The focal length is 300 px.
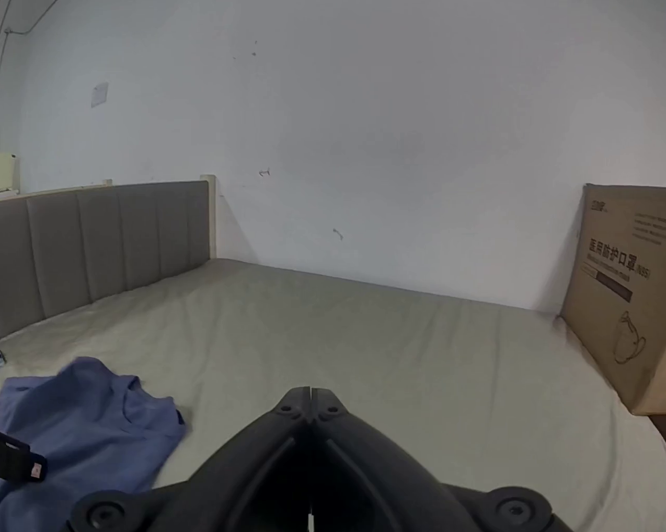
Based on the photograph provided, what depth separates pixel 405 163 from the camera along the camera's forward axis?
101.8 centimetres

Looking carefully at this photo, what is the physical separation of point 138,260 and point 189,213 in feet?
1.043

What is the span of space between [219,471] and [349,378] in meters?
0.529

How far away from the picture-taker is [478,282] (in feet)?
3.412

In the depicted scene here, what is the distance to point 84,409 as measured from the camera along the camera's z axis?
1.101 ft

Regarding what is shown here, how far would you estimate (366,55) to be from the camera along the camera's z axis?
3.101ft

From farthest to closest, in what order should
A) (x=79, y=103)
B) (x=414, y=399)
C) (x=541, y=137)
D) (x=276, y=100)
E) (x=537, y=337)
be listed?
(x=79, y=103) → (x=276, y=100) → (x=541, y=137) → (x=537, y=337) → (x=414, y=399)

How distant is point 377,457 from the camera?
0.216ft

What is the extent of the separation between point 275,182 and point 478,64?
928 millimetres

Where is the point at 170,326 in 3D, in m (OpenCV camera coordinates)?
(-0.408, 0.153, 0.666)

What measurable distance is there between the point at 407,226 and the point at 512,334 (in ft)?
1.725

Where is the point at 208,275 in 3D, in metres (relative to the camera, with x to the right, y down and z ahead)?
(-0.476, 0.036, 1.077)

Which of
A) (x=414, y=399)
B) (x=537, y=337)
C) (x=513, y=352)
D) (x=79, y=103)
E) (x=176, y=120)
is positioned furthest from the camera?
(x=79, y=103)

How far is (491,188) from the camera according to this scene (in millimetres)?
947

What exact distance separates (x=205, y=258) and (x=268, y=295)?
20.14 inches

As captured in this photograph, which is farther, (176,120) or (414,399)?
(176,120)

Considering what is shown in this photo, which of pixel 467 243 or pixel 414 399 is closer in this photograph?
pixel 414 399

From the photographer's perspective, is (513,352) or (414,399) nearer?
(414,399)

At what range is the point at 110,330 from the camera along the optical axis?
591mm

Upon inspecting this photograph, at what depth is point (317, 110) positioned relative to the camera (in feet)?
3.472

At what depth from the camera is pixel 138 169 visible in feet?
4.563

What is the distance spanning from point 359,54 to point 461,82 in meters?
0.396

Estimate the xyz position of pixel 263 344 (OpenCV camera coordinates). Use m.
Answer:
(-0.156, 0.178, 0.646)
